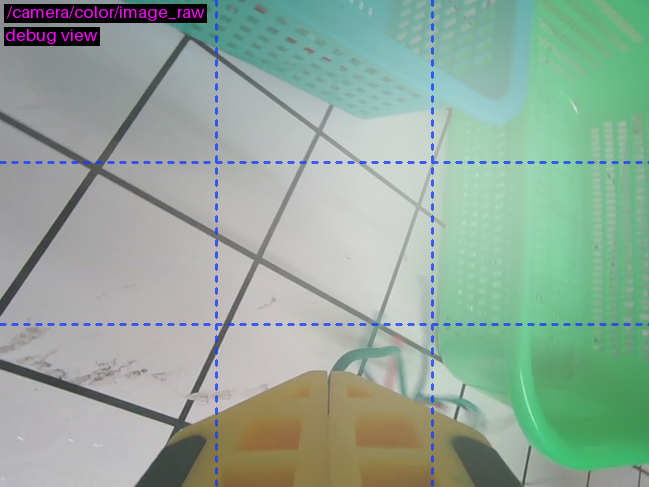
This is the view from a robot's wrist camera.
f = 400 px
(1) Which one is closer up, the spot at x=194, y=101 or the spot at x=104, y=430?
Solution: spot at x=104, y=430
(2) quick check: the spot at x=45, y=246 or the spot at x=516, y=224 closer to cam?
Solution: spot at x=45, y=246
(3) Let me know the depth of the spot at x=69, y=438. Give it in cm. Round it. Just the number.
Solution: 19
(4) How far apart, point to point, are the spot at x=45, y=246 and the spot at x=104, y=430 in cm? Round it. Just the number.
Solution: 9
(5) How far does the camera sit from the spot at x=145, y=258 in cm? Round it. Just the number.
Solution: 21
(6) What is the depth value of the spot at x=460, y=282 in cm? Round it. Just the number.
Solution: 29
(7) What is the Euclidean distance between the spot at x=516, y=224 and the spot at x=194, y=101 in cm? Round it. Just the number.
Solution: 20
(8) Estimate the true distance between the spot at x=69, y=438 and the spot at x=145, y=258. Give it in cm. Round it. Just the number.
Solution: 9
